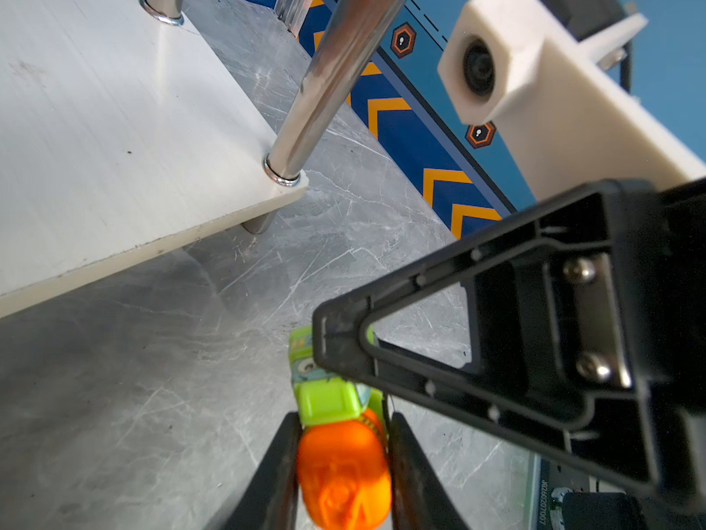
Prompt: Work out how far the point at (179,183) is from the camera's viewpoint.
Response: 17.0 centimetres

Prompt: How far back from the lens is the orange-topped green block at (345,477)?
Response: 7.4 centimetres

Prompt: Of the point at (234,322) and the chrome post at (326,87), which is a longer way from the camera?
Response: the point at (234,322)

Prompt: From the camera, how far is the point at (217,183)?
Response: 18.6 centimetres

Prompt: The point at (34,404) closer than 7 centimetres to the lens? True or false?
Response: false

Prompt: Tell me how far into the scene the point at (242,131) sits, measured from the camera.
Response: 22.1 centimetres

